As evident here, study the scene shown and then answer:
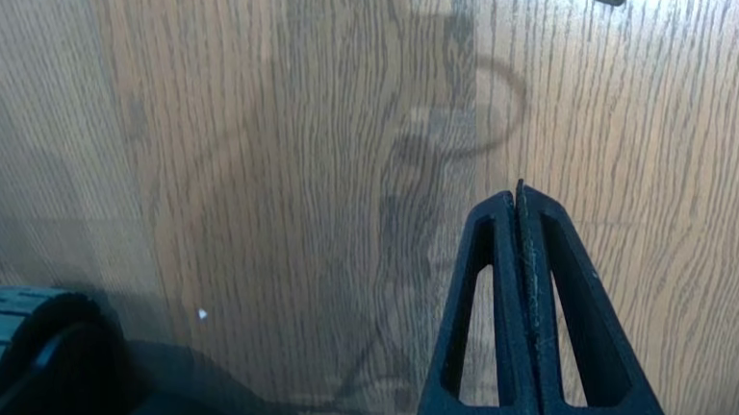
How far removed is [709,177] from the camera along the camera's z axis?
407 millimetres

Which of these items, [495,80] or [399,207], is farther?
[399,207]

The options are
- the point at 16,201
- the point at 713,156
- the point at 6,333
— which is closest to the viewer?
the point at 713,156

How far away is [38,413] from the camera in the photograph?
436mm

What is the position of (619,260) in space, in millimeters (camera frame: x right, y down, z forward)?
(186, 39, 441)

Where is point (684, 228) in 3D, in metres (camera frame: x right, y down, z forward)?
(0.230, 0.014, 0.423)

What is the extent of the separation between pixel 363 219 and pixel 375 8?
0.150 meters

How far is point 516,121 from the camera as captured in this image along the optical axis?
41.7 cm

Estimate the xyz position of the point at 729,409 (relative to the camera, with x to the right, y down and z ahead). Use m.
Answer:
(0.303, 0.171, 0.475)

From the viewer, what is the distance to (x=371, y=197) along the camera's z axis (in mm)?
458

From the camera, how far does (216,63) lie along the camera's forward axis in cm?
44.2

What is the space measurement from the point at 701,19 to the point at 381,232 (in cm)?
26.4

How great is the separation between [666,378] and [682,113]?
0.733ft

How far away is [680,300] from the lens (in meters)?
0.445

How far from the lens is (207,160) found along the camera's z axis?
471 mm

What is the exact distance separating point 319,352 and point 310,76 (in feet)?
0.740

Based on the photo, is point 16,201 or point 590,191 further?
point 16,201

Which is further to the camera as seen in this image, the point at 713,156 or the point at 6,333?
the point at 6,333

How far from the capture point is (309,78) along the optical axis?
1.421 ft

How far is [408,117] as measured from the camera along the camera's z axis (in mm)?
430

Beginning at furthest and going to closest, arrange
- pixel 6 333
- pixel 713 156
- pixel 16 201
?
1. pixel 16 201
2. pixel 6 333
3. pixel 713 156

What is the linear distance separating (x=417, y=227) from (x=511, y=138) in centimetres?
9.6

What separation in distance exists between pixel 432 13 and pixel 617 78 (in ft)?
0.421
